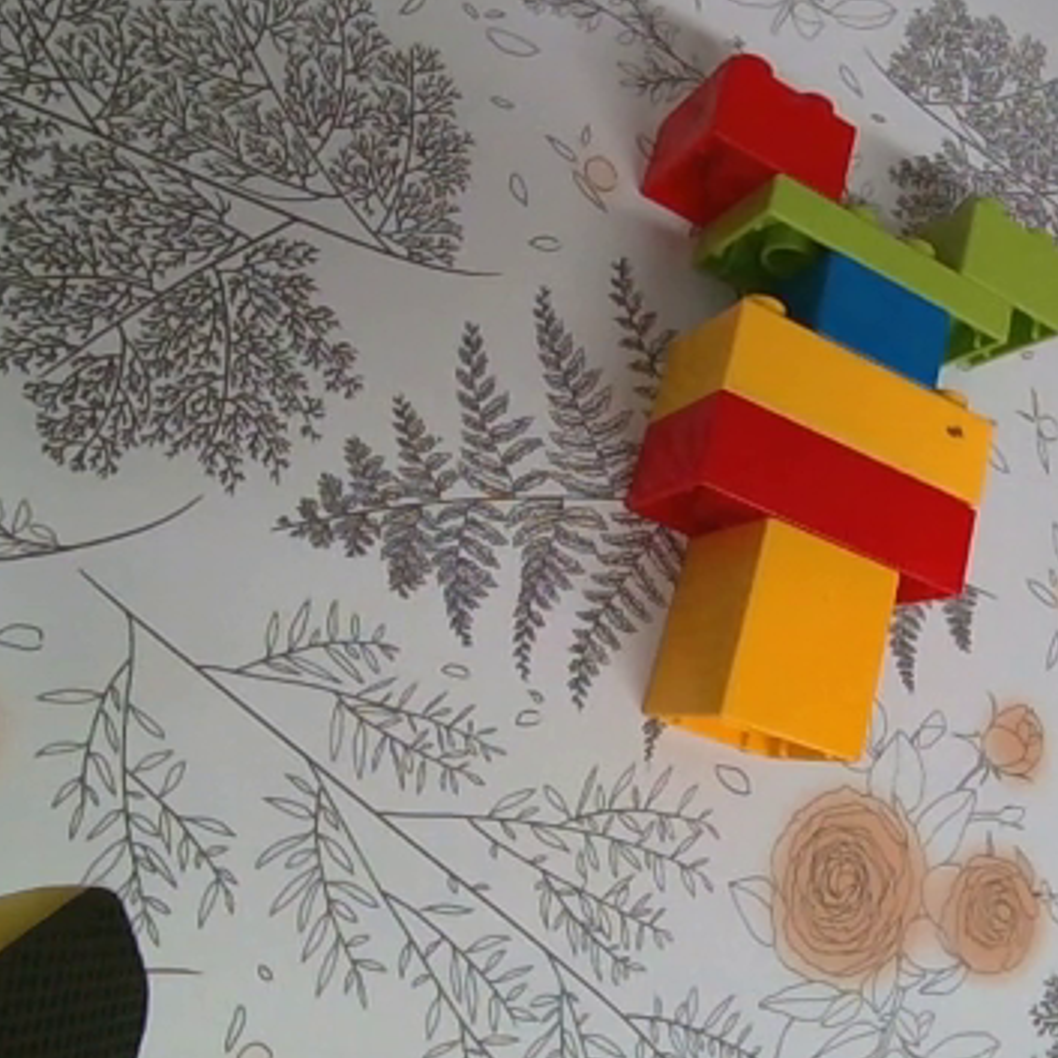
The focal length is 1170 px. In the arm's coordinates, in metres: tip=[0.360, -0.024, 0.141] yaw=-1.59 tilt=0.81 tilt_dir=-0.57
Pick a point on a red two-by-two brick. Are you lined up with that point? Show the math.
Red two-by-two brick: pixel (723, 463)
Where the gripper would land if it went straight down: (344, 849)
Gap right in the picture ≈ 0.059 m
Gap up in the picture ≈ 0.068 m
Picture right, in the arm's axes = (cos(yaw), sin(yaw)) = (cos(-1.59), sin(-1.59)) = (-0.019, -1.000)
Picture up, in the arm's axes = (-sin(yaw), cos(yaw)) = (1.000, -0.019)
Move = gap right · picture right + gap up · picture up = 0.059 · (-0.019, -1.000) + 0.068 · (1.000, -0.019) = (0.067, -0.060) m
Target = tip + move = (0.360, -0.024) + (0.067, -0.060) = (0.427, -0.084) m
Distance to move = √(0.067² + (-0.060)²) = 0.090 m
Lined up (within 0.02 m)? 0.090 ≥ 0.02, so no
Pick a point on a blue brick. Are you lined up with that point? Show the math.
Blue brick: pixel (837, 298)
Where the gripper would land if it went straight down: (344, 849)
Gap right in the picture ≈ 0.085 m
Gap up in the picture ≈ 0.105 m
Picture right, in the arm's axes = (cos(yaw), sin(yaw)) = (cos(-1.59), sin(-1.59)) = (-0.019, -1.000)
Picture up, in the arm's axes = (-sin(yaw), cos(yaw)) = (1.000, -0.019)
Move = gap right · picture right + gap up · picture up = 0.085 · (-0.019, -1.000) + 0.105 · (1.000, -0.019) = (0.103, -0.087) m
Target = tip + move = (0.360, -0.024) + (0.103, -0.087) = (0.463, -0.111) m
Distance to move = √(0.103² + (-0.087)²) = 0.135 m
Lined up (within 0.02 m)? 0.135 ≥ 0.02, so no
